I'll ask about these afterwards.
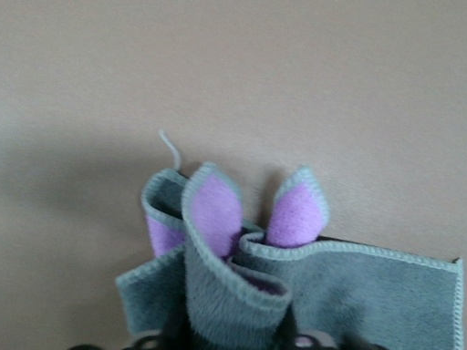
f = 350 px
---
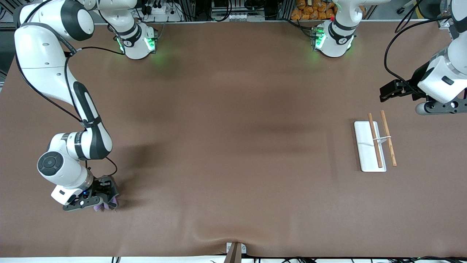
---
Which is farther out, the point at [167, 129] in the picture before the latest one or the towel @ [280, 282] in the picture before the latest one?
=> The point at [167, 129] in the picture before the latest one.
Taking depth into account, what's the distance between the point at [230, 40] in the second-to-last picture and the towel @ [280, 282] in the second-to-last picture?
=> 12.5 centimetres.
